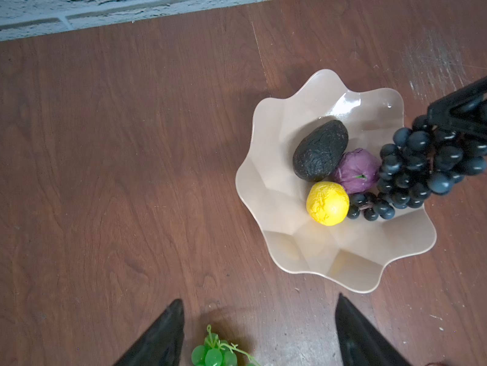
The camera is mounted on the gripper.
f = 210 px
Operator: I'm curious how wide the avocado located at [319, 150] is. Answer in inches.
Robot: Approximately 2.0 inches.
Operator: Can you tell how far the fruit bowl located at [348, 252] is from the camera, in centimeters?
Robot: Roughly 26.7 centimeters.
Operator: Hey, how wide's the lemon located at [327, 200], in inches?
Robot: Close to 2.0 inches.
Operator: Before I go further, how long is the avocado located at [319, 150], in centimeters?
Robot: 8.6 centimeters end to end.
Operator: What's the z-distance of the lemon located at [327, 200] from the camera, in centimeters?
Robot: That's 25.5 centimeters.
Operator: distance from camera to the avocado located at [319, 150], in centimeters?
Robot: About 25.3 centimeters.
